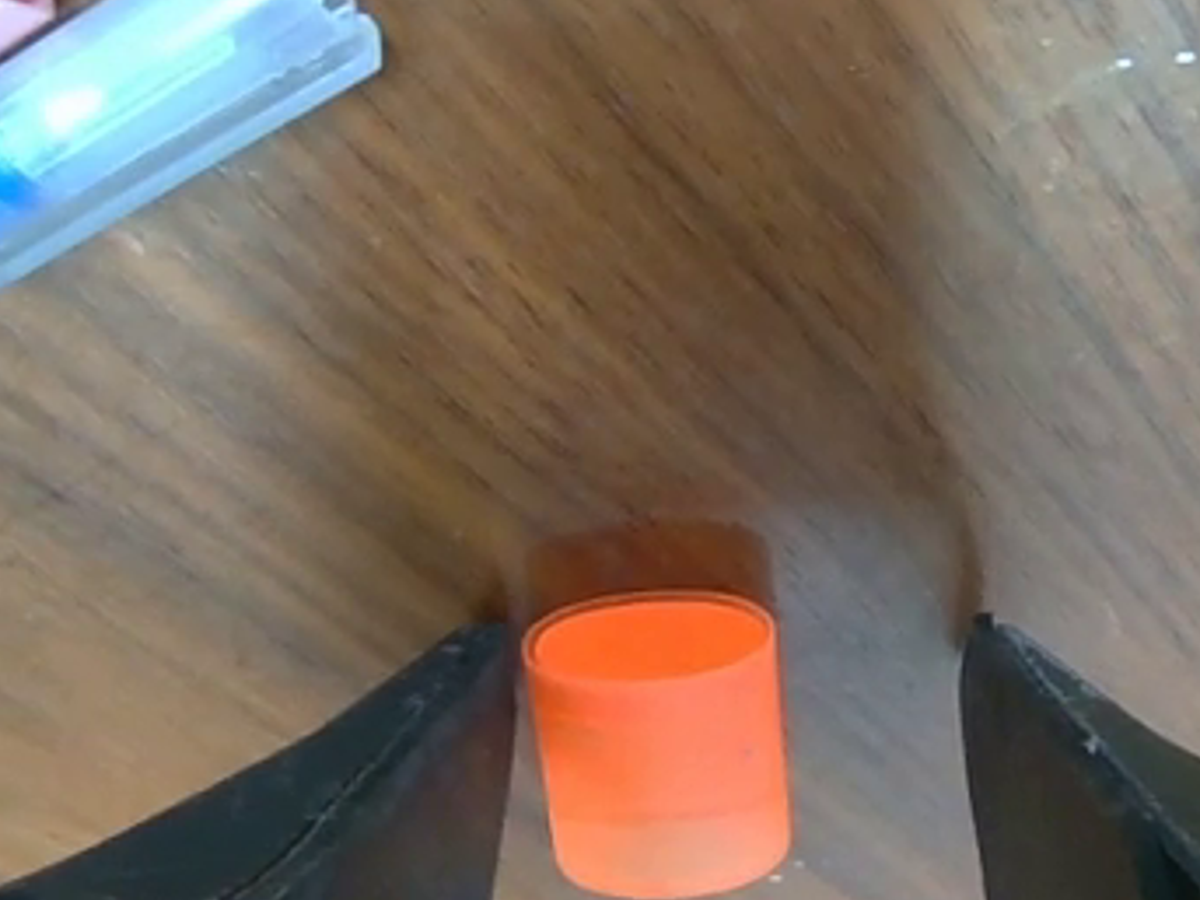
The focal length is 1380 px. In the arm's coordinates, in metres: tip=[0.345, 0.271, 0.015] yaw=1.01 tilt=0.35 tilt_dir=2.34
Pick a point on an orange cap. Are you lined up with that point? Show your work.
Orange cap: pixel (659, 719)
Going straight down, the gripper lands at: (732, 642)
Error right in the picture: about -0.009 m
Error up in the picture: about 0.001 m
Picture right, in the arm's axes = (cos(yaw), sin(yaw)) = (cos(1.01), sin(1.01)) = (0.532, 0.847)
Picture up, in the arm's axes = (-sin(yaw), cos(yaw)) = (-0.847, 0.532)
Move = error right * picture right + error up * picture up = -0.009 * (0.532, 0.847) + 0.001 * (-0.847, 0.532) = (-0.006, -0.007) m
New position = tip + move = (0.345, 0.271) + (-0.006, -0.007) = (0.339, 0.264) m
Length of the move = sqrt((-0.006)^2 + (-0.007)^2) = 0.009 m
Lined up (within 0.02 m)? 0.009 < 0.02, so yes
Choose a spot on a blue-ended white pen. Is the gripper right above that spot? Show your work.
Blue-ended white pen: pixel (222, 43)
Going straight down, the gripper lands at: (732, 642)
Error right in the picture: about -0.039 m
Error up in the picture: about 0.066 m
Picture right, in the arm's axes = (cos(yaw), sin(yaw)) = (cos(1.01), sin(1.01)) = (0.532, 0.847)
Picture up, in the arm's axes = (-sin(yaw), cos(yaw)) = (-0.847, 0.532)
Move = error right * picture right + error up * picture up = -0.039 * (0.532, 0.847) + 0.066 * (-0.847, 0.532) = (-0.077, 0.002) m
New position = tip + move = (0.345, 0.271) + (-0.077, 0.002) = (0.268, 0.273) m
Length of the move = sqrt((-0.077)^2 + 0.002^2) = 0.077 m
Lined up (within 0.02 m)? 0.077 >= 0.02, so no
